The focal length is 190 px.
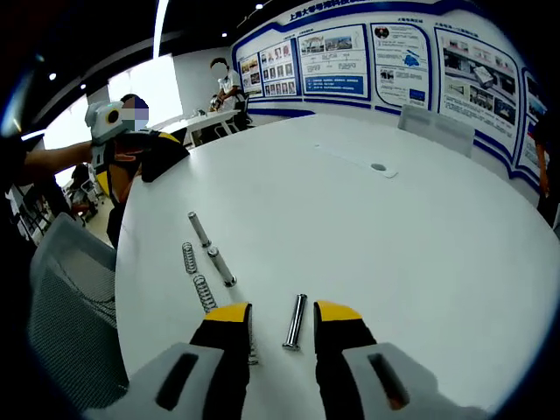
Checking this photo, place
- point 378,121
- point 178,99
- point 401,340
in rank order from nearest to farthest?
point 401,340 < point 378,121 < point 178,99

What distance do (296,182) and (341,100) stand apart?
2.319m

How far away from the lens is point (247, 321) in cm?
8.2

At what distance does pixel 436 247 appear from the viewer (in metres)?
0.199

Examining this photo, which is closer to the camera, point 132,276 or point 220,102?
point 132,276

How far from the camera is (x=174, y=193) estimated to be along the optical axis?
405 mm

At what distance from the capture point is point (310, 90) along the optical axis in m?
2.301

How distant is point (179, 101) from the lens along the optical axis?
10.382ft

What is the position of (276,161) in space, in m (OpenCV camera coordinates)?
(-0.019, -0.143, 0.465)

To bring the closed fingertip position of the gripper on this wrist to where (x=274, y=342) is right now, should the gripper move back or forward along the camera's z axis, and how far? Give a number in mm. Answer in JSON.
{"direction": "forward", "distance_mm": 20}

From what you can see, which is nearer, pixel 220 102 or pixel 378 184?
pixel 378 184

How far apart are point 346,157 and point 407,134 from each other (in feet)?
1.716

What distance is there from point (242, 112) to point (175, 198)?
93.63 inches

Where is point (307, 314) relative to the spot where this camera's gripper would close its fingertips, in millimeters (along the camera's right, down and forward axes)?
(20, 36, 40)

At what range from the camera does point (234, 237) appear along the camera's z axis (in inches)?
10.36

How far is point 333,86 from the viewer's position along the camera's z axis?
6.427ft

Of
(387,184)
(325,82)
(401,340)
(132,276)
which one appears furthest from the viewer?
(325,82)

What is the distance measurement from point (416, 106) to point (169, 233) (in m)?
2.198

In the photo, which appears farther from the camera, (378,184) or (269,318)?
(378,184)

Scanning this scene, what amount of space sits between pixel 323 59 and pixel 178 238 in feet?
8.963

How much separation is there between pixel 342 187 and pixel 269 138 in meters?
0.422

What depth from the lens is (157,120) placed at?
3.061 meters

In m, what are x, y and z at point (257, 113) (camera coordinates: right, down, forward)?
(-0.580, -2.342, 3.697)

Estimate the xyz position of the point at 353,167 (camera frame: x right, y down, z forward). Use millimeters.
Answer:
(163, -115, 401)

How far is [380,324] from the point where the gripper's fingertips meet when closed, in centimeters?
10.4

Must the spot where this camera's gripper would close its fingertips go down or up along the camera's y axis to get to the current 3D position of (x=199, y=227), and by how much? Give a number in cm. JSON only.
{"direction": "up", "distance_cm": 4.6}

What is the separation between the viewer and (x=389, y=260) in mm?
200
